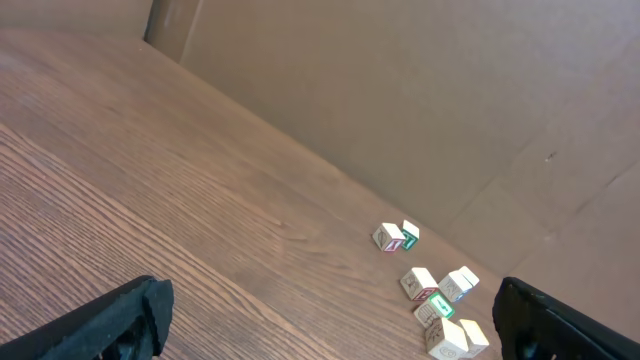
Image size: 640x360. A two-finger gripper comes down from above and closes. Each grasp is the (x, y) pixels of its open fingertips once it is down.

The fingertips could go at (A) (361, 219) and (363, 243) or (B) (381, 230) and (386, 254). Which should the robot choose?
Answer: B

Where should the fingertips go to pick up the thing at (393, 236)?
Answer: [[370, 227], [403, 255]]

